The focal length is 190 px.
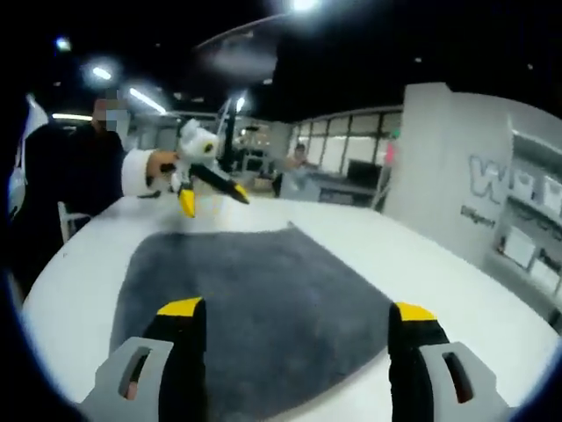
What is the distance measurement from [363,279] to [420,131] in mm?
2655

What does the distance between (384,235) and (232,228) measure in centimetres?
49.2

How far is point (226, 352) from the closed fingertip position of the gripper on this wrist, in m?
0.10

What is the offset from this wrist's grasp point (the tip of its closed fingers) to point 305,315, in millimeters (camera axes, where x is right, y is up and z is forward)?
(3, -58, 72)

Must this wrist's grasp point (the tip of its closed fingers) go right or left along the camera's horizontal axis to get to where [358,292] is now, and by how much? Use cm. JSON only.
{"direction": "right", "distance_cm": 9.0}

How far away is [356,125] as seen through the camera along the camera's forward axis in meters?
3.94

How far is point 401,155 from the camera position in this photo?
222.5 centimetres

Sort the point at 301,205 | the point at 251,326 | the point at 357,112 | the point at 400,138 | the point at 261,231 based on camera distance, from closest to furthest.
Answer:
the point at 251,326 → the point at 261,231 → the point at 301,205 → the point at 400,138 → the point at 357,112

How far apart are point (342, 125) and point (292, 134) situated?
186.2cm

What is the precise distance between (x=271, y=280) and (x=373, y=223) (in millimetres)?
586

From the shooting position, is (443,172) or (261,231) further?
(443,172)

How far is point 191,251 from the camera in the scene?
0.904 feet

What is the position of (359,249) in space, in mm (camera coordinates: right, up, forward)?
(169, -77, 449)

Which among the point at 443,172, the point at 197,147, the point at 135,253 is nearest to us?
the point at 135,253

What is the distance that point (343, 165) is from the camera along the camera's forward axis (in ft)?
14.49

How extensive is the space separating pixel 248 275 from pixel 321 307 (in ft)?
0.36

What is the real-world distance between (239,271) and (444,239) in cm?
252.1

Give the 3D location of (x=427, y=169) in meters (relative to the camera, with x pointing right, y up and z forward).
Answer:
(1.767, 0.655, 1.936)

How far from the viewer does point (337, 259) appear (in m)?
0.35

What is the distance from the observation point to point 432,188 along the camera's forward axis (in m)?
1.90

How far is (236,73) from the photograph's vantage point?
0.52m

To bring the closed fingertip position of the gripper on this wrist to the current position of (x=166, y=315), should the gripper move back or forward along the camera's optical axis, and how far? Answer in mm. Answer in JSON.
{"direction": "back", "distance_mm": 51}

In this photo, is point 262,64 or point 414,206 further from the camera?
point 414,206

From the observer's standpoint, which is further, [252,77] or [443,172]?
[443,172]

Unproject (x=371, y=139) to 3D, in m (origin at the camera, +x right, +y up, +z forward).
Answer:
(1.734, 1.749, 3.584)

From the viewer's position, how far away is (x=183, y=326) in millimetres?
72

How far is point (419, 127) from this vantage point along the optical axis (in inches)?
75.76
